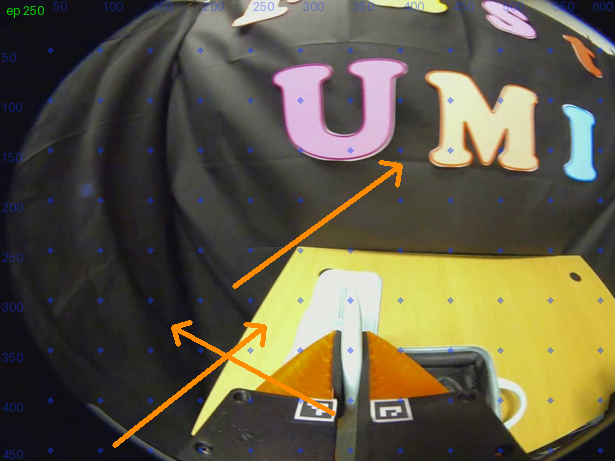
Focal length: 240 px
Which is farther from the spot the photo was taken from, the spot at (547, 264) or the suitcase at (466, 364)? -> the spot at (547, 264)
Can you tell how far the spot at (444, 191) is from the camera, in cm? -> 54.1 centimeters
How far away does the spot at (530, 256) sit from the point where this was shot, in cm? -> 55.9 centimeters
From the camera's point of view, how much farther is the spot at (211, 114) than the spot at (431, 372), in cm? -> 26.8 centimeters
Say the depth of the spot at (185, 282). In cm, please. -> 74.4 centimeters
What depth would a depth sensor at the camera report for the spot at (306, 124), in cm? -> 55.3 centimeters
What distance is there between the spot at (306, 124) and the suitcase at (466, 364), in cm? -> 71.3 centimeters
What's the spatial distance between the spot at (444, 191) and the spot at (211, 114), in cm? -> 71.9 centimeters
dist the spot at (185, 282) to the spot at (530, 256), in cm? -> 123.6 centimeters
